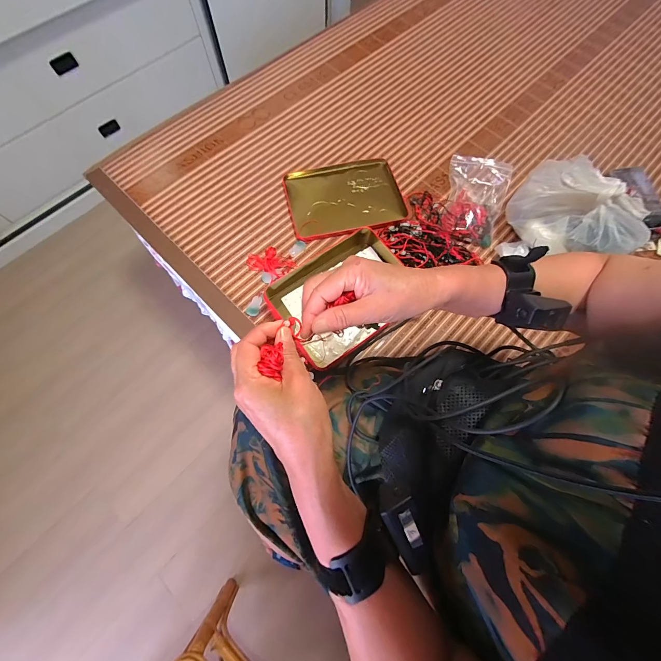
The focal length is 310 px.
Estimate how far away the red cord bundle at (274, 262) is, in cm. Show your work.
Edge pixels: (251, 254), (292, 269)
Actual size ≈ 8.8 cm
Size in pixels = √((292 − 251)² + (269 − 254)²) = 44 px
Distance from the camera = focal length × actual size ÷ size in pixels = 310 × 8.8 ÷ 44 = 62.0 cm
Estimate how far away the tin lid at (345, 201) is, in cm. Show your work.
Edge pixels: (288, 210), (399, 188)
Actual size ≈ 24.7 cm
Size in pixels = √((399 − 288)² + (210 − 188)²) = 113 px
Distance from the camera = focal length × actual size ÷ size in pixels = 310 × 24.7 ÷ 113 = 67.8 cm
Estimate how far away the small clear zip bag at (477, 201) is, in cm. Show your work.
Edge pixels: (495, 160), (471, 241)
Actual size ≈ 17.8 cm
Size in pixels = √((495 − 471)² + (241 − 160)²) = 84 px
Distance from the camera = focal length × actual size ÷ size in pixels = 310 × 17.8 ÷ 84 = 65.7 cm
